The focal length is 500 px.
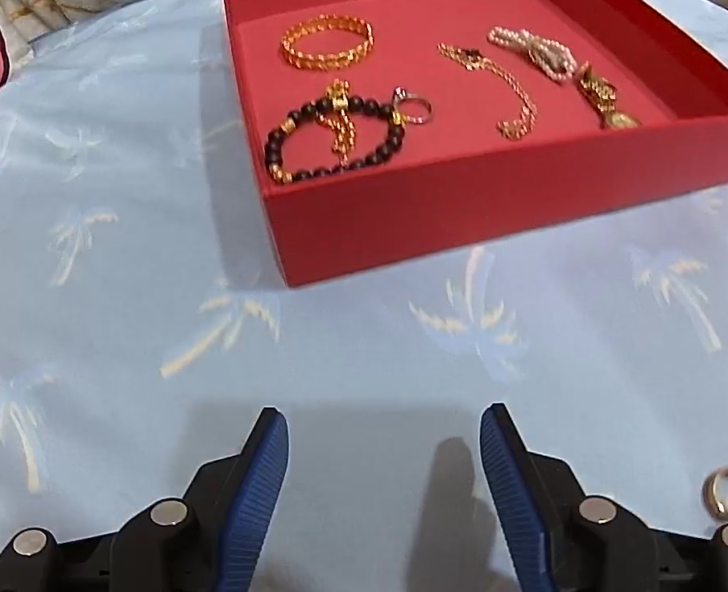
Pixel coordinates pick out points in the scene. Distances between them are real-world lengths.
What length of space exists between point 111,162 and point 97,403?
0.147m

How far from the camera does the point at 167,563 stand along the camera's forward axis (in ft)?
0.214

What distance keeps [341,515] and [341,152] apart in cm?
15.8

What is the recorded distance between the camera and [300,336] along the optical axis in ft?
0.545

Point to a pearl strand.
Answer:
(530, 53)

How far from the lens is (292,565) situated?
0.117m

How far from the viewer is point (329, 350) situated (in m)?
0.162

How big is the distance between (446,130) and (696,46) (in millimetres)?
158

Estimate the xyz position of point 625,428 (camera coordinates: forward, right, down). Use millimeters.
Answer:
(137, 82, 42)

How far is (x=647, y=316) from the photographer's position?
0.538 feet

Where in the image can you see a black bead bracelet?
[332, 142]

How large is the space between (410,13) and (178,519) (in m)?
0.333

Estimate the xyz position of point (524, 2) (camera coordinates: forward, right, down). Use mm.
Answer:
(314, 120, -223)

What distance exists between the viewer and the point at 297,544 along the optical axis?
0.121 meters

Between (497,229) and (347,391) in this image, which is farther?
(497,229)

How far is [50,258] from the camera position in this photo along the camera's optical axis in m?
0.196

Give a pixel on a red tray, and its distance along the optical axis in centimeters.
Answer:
[510, 183], 16.4 centimeters

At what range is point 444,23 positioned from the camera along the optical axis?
29.3 cm

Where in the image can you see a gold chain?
(528,110)

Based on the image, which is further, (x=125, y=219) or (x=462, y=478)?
(x=125, y=219)

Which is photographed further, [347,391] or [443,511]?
[347,391]

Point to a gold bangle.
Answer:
[326,41]
